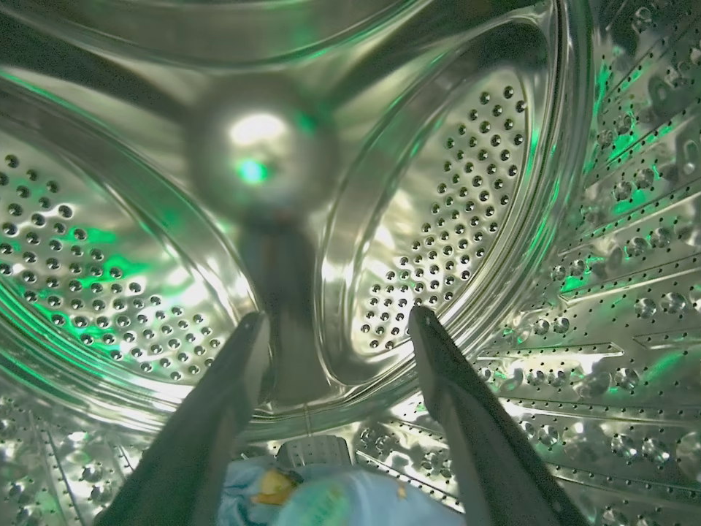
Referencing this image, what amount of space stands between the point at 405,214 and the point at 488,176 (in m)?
0.087

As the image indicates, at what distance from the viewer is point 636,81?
244 millimetres

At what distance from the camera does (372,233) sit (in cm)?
30.8

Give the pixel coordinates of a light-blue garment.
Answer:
[334, 500]

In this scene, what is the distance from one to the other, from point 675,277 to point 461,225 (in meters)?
0.160

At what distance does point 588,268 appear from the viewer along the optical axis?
0.931 ft

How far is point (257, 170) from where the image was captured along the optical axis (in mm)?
258

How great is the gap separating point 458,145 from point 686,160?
15.4cm

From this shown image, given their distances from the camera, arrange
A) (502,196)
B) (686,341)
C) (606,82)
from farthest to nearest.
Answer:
1. (502,196)
2. (606,82)
3. (686,341)

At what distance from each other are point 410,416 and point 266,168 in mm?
259

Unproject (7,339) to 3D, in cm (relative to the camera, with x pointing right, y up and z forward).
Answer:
(-28.7, -6.4, 28.9)

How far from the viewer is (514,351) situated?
31.8 cm

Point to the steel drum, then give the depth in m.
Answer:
(649, 218), 0.243 m

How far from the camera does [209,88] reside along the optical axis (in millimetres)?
230

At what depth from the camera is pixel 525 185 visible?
0.333 meters

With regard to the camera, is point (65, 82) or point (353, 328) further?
point (353, 328)

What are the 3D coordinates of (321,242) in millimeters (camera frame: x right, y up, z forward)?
(-23, 17, 289)

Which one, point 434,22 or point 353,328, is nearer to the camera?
point 434,22

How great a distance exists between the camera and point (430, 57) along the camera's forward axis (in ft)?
0.826
